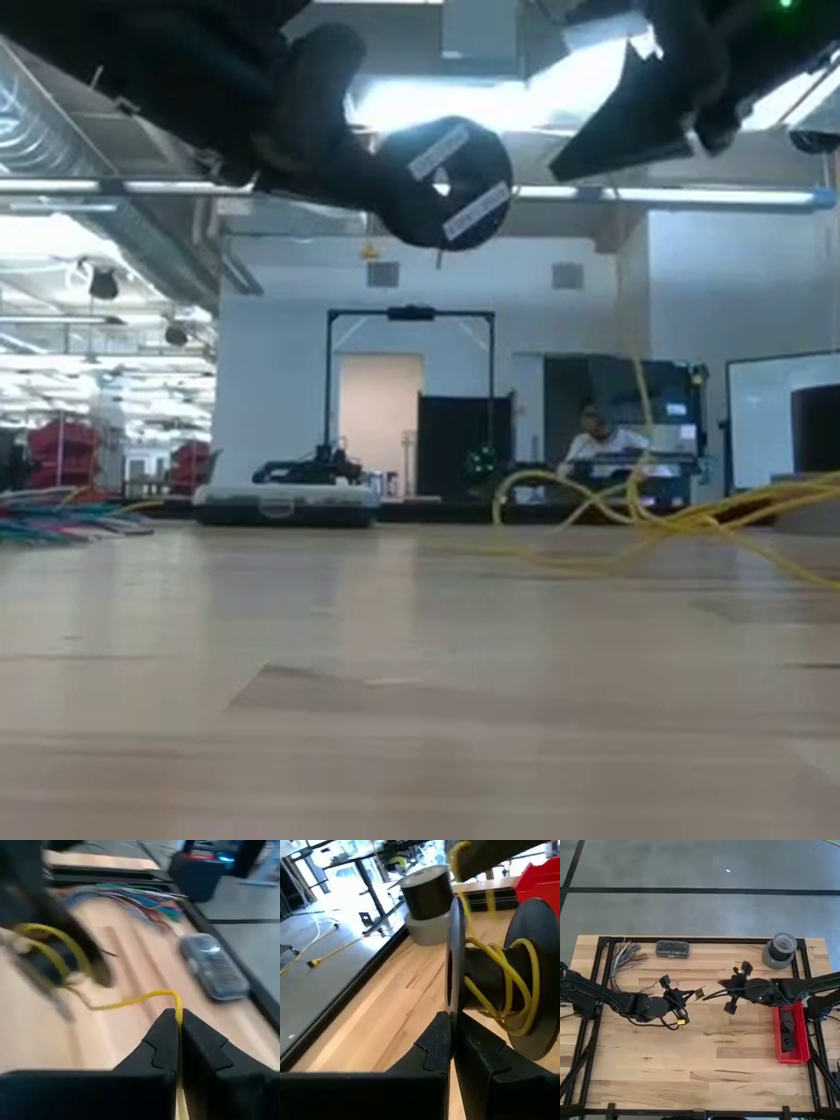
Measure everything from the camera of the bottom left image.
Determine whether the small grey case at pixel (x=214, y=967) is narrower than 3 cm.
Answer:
no
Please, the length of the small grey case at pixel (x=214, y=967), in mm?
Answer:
152 mm
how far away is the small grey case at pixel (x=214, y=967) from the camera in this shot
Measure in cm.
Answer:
43.8 cm
